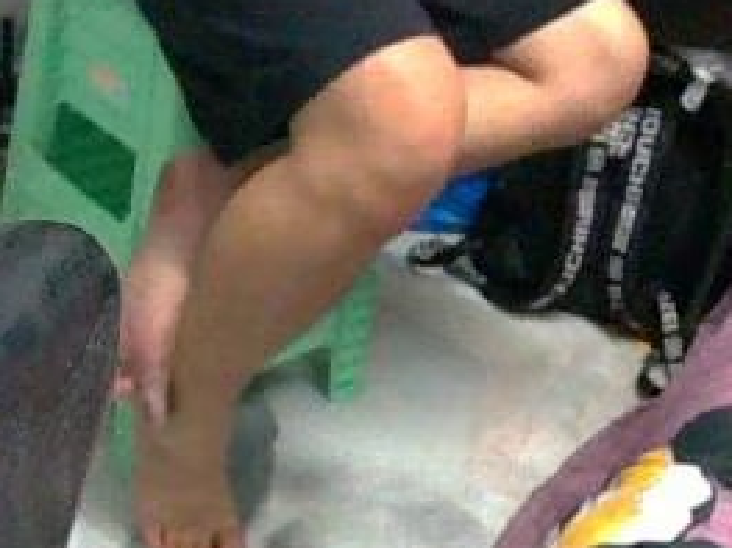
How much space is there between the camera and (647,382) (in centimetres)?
140.4

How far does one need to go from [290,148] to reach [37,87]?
0.399m

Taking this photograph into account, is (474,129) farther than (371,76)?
Yes

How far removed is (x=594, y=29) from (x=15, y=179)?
1.987 ft

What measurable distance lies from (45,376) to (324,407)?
3.965 ft

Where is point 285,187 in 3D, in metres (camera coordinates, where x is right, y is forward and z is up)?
(-0.060, 0.828, 0.063)

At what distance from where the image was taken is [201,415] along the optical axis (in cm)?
98.4

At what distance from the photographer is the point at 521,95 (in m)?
0.985

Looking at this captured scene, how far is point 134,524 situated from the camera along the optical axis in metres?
1.112

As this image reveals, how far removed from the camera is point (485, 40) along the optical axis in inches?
39.36

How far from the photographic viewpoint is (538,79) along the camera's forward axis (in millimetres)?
993

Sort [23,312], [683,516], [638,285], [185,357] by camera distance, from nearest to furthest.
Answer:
[23,312]
[683,516]
[185,357]
[638,285]

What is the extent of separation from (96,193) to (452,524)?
1.606 ft

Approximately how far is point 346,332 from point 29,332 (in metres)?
1.164

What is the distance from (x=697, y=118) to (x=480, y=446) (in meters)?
0.461

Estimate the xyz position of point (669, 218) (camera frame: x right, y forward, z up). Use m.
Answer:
(0.371, 1.375, 0.069)

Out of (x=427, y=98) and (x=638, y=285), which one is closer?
(x=427, y=98)

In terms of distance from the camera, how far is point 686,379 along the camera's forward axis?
2.895ft

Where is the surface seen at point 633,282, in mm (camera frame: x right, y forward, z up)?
(333, 1410, -10)

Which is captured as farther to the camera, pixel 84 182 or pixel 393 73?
pixel 84 182

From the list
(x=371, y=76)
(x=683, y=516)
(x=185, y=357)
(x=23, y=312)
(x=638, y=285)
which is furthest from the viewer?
(x=638, y=285)

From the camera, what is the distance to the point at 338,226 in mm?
821

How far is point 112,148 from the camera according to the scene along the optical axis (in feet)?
3.513
